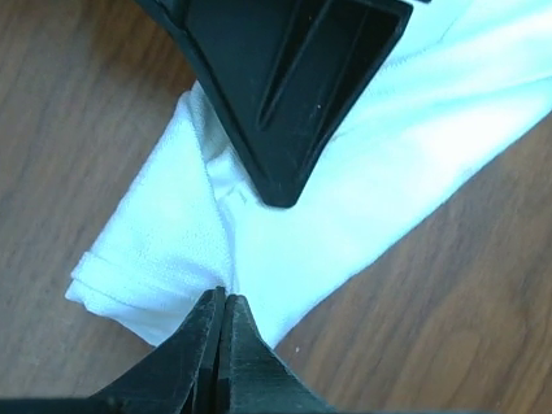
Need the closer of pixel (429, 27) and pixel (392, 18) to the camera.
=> pixel (392, 18)
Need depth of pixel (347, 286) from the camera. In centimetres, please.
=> 20.6 cm
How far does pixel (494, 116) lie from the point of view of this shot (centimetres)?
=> 20.0 cm
